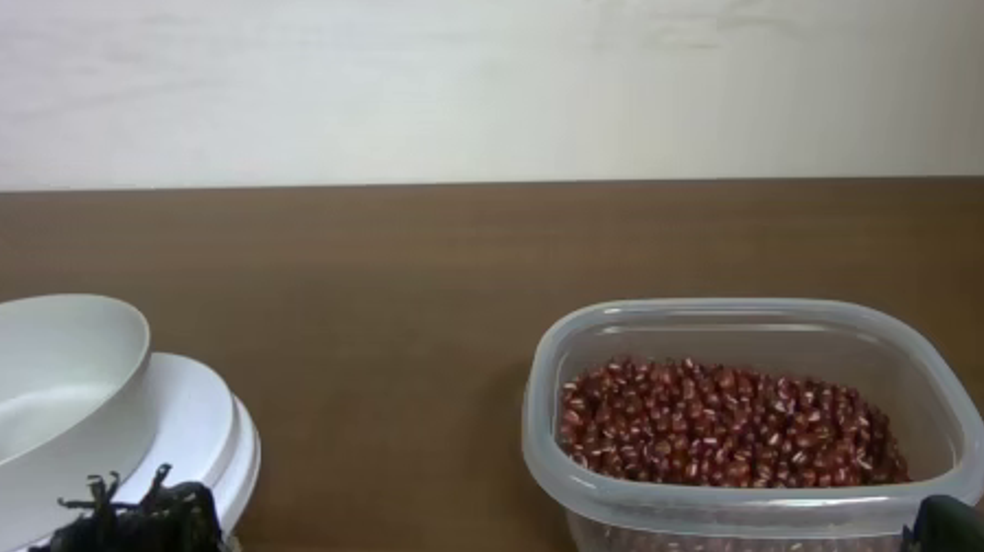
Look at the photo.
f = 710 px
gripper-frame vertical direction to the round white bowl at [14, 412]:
down
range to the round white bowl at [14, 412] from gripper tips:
12.9 inches
